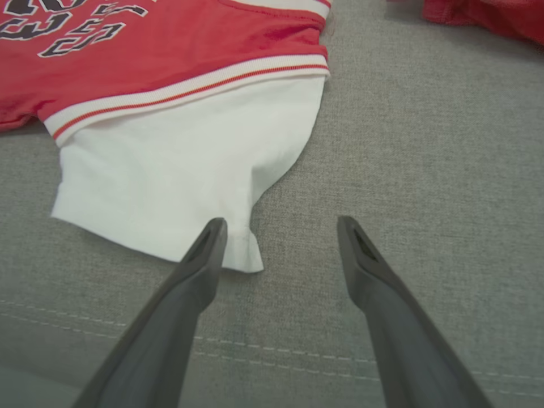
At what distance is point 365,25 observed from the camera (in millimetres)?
201

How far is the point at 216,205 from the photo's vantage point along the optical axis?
0.422 ft

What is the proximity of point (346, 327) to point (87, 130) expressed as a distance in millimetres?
159

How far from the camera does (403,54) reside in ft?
0.595

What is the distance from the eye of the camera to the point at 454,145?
14.5 centimetres

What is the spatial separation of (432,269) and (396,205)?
0.032m

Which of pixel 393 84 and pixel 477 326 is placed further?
pixel 393 84

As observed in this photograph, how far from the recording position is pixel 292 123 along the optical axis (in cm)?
15.1

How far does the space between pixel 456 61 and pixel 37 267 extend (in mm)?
268

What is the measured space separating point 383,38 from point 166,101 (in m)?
0.152

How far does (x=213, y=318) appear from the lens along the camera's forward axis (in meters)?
0.120

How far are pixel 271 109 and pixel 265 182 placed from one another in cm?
4.5

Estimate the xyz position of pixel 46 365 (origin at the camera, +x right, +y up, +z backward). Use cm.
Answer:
(-10.4, -7.4, -12.5)

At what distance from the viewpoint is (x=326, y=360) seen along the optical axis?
0.367ft

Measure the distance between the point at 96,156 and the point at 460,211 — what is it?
181 millimetres

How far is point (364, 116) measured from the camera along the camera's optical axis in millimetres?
157

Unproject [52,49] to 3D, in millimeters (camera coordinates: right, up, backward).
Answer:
(-165, 116, -203)

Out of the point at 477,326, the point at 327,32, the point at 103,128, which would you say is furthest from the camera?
the point at 327,32

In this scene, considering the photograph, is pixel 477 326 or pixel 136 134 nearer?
pixel 477 326

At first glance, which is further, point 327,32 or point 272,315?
point 327,32

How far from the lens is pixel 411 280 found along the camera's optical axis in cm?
12.1

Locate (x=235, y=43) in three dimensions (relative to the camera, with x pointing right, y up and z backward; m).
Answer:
(-0.024, 0.104, -0.180)

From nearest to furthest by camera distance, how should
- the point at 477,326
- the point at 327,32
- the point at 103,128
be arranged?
the point at 477,326 → the point at 103,128 → the point at 327,32
